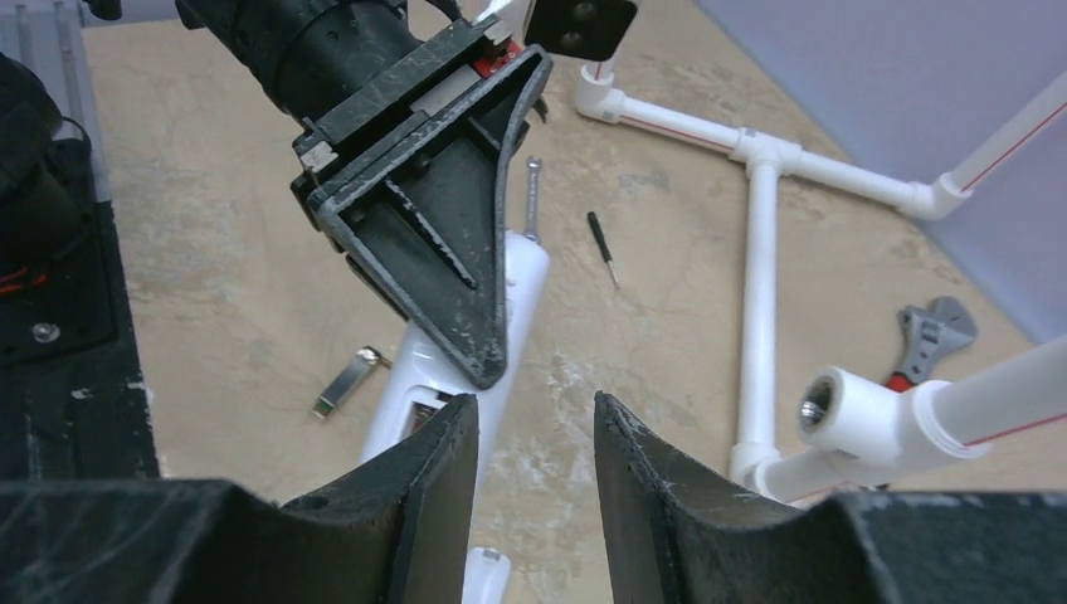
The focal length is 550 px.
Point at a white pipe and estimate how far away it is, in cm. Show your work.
Position in the image: (1009, 399)
Edges: (996, 365), (1021, 428)
Size in pixels = √((1021 - 996)² + (428 - 365)²) = 68 px
True size ≈ 2.3 cm
Distance = focal length × true size / size in pixels = 550 × 2.3 / 68 = 18.6 cm
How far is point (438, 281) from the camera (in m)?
0.19
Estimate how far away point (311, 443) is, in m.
0.35
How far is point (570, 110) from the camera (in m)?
0.57
